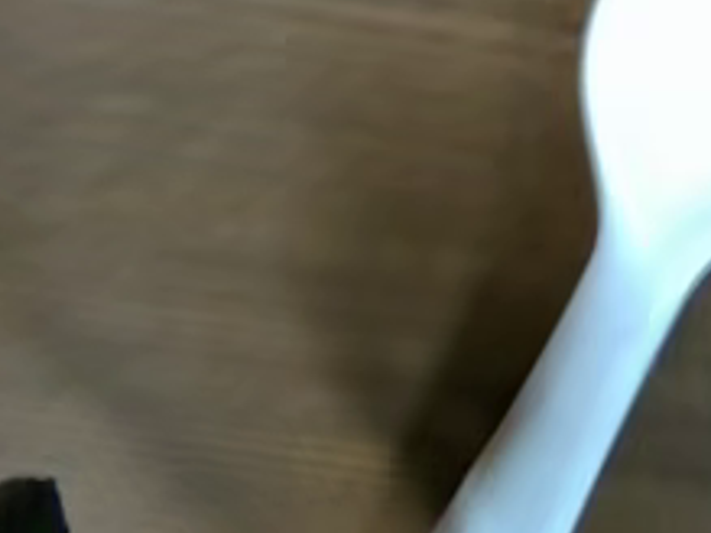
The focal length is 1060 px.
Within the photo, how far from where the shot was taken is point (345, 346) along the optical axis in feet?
0.501

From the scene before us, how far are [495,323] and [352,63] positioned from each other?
0.042m

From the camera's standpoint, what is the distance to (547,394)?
0.145m

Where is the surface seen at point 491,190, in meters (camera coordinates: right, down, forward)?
(0.018, -0.010, 0.135)

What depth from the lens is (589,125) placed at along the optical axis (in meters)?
0.128

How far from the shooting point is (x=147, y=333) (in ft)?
0.516

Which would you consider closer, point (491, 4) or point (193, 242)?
point (491, 4)

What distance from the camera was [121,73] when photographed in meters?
0.135

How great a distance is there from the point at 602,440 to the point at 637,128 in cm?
5.1

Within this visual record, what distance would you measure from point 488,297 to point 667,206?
31mm

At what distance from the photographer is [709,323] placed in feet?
0.462

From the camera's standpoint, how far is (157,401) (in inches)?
6.46

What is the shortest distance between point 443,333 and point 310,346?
19 millimetres

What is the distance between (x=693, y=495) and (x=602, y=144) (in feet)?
0.213

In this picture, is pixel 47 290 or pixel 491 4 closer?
pixel 491 4

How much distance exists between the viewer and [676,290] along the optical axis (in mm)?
131

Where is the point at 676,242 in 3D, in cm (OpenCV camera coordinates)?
(3.9, -0.3, 12.5)

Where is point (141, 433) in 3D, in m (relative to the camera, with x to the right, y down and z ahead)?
(-0.032, 0.025, 0.168)

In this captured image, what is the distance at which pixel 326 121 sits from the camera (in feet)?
0.440
